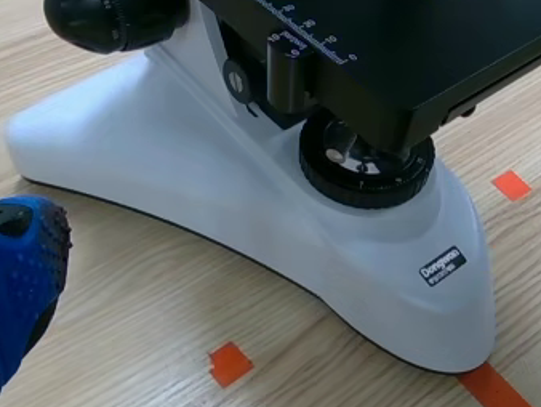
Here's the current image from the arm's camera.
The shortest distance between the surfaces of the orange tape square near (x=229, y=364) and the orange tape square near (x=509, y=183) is 0.198 m.
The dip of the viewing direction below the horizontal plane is 50 deg.
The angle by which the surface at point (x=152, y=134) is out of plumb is 66 deg.
